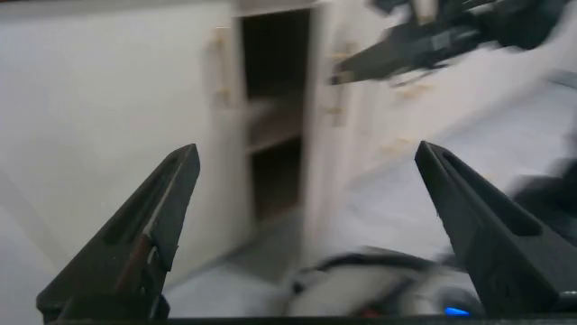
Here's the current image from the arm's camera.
Checking: how far is the surface at (183, 105) from my camera right now (centimeters)? Answer in JSON.
Answer: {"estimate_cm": 44.9}
Determine whether the surface at (342, 268) or the surface at (83, 100) is closer to the camera. Answer in JSON.
Answer: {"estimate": "surface at (83, 100)"}
How far does the camera sit from the surface at (406, 178) (centimeters)? Answer in JSON.
Answer: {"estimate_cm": 122.0}
Can you measure the surface at (105, 80) to the surface at (406, 178) (centimeters)? Answer in JSON.
Answer: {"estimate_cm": 112.9}
